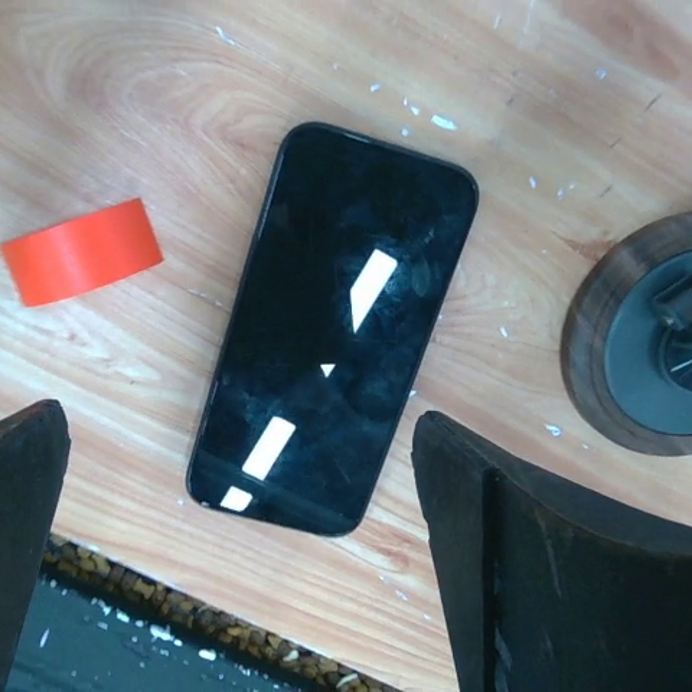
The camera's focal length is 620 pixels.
Width across the phone, please. Use a full sentence. Answer: The true width of the phone is 0.071 m.
Can you estimate how long the phone is? Use a full sentence. Answer: Along its longest axis, the phone measures 0.146 m.
Estimate the camera's range to the phone. Use a full sentence. Answer: The estimated depth of the phone from the camera is 0.211 m.
Looking at this photo, what's the depth of the round-based stand? Use a full sentence. Answer: Relative to the camera, the round-based stand sits at a depth of 0.227 m.
